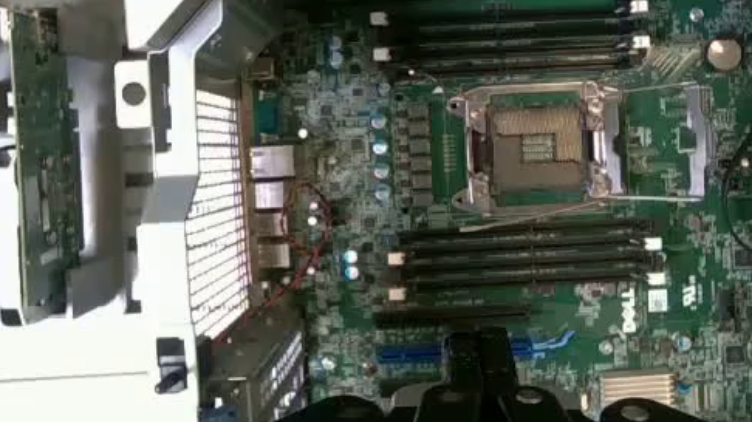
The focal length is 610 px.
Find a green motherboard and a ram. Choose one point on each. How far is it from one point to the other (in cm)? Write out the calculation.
Green motherboard: pixel (325, 249), depth ~ 36.0 cm
Ram: pixel (44, 158), depth ~ 31.7 cm
Gap in the image plane ~ 15.1 cm
Depth gap = 36.0 - 31.7 = 4.3 cm
Distance = sqrt(gap in the image plane**2 + depth gap**2) = sqrt(15.1**2 + 4.3**2) = 15.7 cm
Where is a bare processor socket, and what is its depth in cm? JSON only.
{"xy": [539, 144], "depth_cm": 35.7}
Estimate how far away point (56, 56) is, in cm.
33.2
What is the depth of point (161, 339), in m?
0.210
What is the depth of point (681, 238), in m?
0.360
